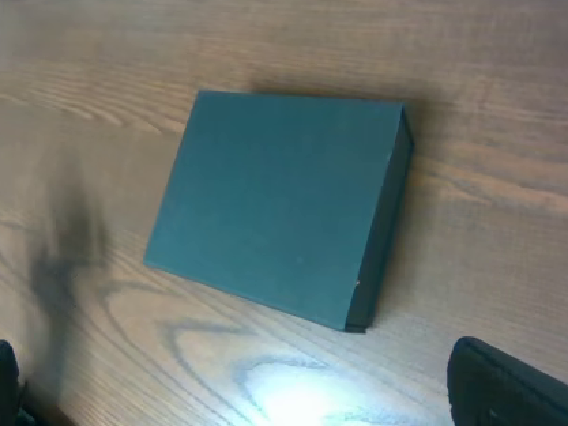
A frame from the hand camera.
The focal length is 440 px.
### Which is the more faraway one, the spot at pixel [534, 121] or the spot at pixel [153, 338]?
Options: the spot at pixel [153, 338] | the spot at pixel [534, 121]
the spot at pixel [153, 338]

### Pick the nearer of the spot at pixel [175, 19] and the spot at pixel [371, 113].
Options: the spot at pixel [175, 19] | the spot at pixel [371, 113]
the spot at pixel [371, 113]

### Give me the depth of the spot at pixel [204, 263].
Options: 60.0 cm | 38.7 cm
38.7 cm

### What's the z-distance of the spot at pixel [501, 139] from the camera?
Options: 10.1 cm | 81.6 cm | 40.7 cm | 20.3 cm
40.7 cm

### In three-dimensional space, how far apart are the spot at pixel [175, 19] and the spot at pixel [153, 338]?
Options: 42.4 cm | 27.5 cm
42.4 cm

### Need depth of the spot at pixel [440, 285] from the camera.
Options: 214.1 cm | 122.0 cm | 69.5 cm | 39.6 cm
39.6 cm

